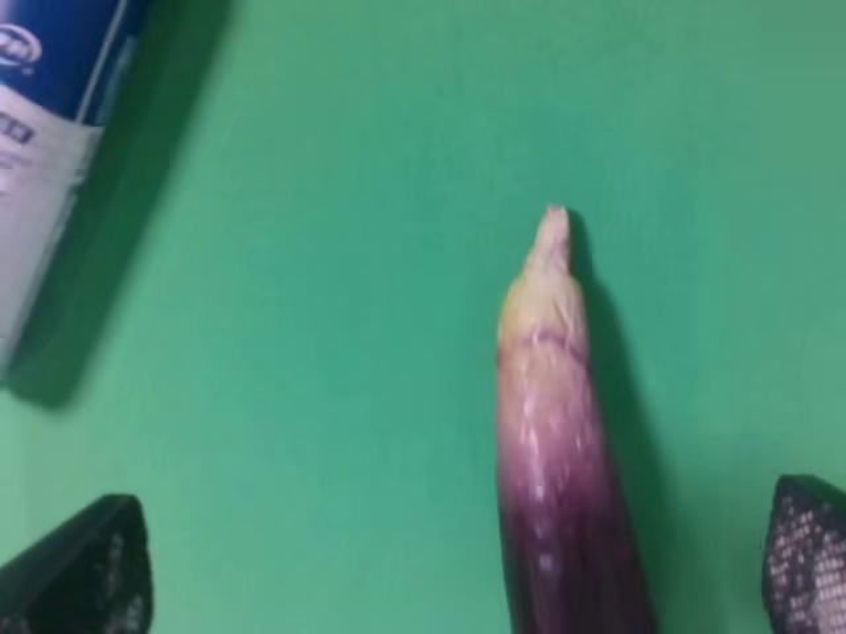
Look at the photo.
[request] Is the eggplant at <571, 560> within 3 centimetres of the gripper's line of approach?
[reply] no
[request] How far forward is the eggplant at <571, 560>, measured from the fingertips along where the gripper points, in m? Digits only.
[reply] 0.07
